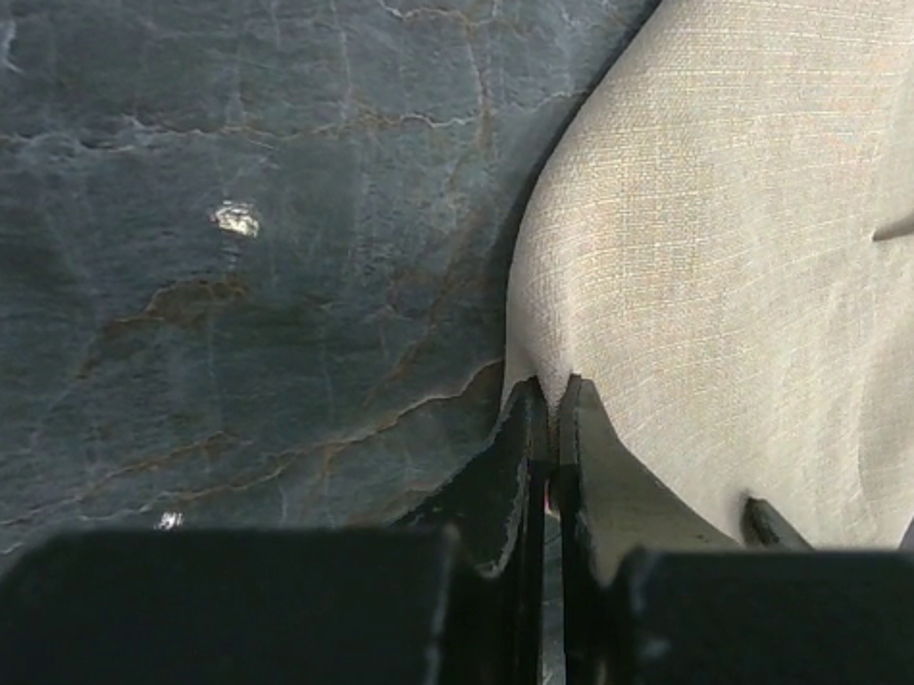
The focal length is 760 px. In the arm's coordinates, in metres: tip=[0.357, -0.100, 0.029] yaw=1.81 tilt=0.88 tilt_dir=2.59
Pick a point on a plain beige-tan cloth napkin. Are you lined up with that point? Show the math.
Plain beige-tan cloth napkin: at (791, 220)
Going straight down, the gripper lands at: (495, 368)
Error right in the image ≈ 0.095 m
Error up in the image ≈ 0.021 m
Image right, in the arm's axes = (cos(yaw), sin(yaw)) = (cos(1.81), sin(1.81)) = (-0.237, 0.972)
Image up, in the arm's axes = (-sin(yaw), cos(yaw)) = (-0.972, -0.237)
Move = error right · image right + error up · image up = 0.095 · (-0.237, 0.972) + 0.021 · (-0.972, -0.237) = (-0.043, 0.087) m
New position = tip + move = (0.357, -0.100) + (-0.043, 0.087) = (0.314, -0.013) m
Length of the move = √((-0.043)² + 0.087²) = 0.097 m
Lined up (within 0.02 m)? 0.097 ≥ 0.02, so no
